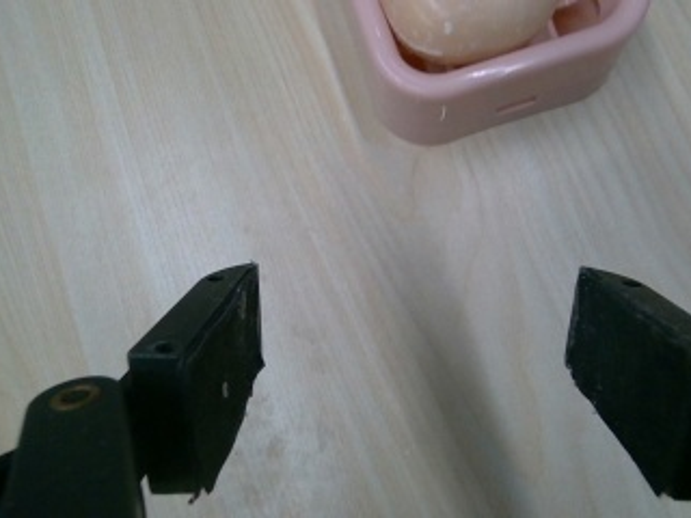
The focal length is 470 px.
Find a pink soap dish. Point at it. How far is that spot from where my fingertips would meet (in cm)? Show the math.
Where the fingertips would meet: at (405, 286), depth ≈ 11.2 cm
Pink soap dish: at (437, 106), depth ≈ 14.0 cm
Ahead = object depth - fingertip depth = 14.0 - 11.2 = 2.8 cm
Right of the fingertips ≈ 1.2 cm
Down from the fingertips ≈ -5.2 cm
Distance = √(ahead² + right² + down²) = √(2.8² + 1.2² + (-5.2)²) = 6.0 cm
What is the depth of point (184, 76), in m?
0.18
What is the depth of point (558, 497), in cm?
14.7
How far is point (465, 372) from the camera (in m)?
0.15
